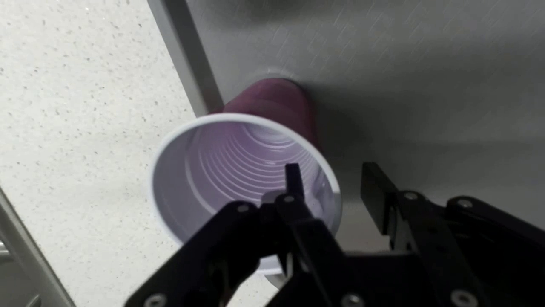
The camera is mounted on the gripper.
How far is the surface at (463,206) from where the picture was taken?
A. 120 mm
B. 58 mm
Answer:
A
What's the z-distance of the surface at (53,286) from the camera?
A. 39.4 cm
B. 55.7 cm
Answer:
A
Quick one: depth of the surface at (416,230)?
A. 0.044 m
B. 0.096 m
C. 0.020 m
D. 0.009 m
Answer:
B
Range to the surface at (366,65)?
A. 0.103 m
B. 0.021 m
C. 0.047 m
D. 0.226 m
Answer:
D
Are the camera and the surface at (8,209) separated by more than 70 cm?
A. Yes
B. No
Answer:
B
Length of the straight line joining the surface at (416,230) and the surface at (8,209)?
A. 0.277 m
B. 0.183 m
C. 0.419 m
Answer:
C
